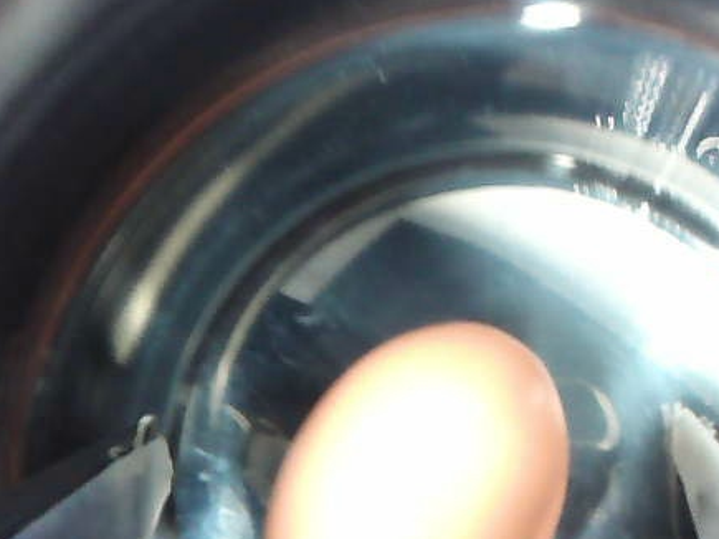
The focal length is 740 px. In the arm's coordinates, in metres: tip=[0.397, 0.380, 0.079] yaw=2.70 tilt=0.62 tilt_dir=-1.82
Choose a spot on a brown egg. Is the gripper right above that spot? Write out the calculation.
Brown egg: pixel (420, 491)
Spot straight below the gripper: (427, 439)
Offset right in the image: about 0.003 m
Offset up in the image: about -0.009 m
Image right, in the arm's axes = (cos(yaw), sin(yaw)) = (cos(2.70), sin(2.70)) = (-0.904, 0.427)
Image up, in the arm's axes = (-sin(yaw), cos(yaw)) = (-0.427, -0.904)
Move = offset right * image right + offset up * image up = 0.003 * (-0.904, 0.427) + (-0.009) * (-0.427, -0.904) = (0.001, 0.009) m
Target = tip + move = (0.397, 0.380) + (0.001, 0.009) = (0.398, 0.389) m
Distance to move = sqrt(0.001^2 + 0.009^2) = 0.009 m
Lined up (within 0.02 m)? 0.009 < 0.02, so yes
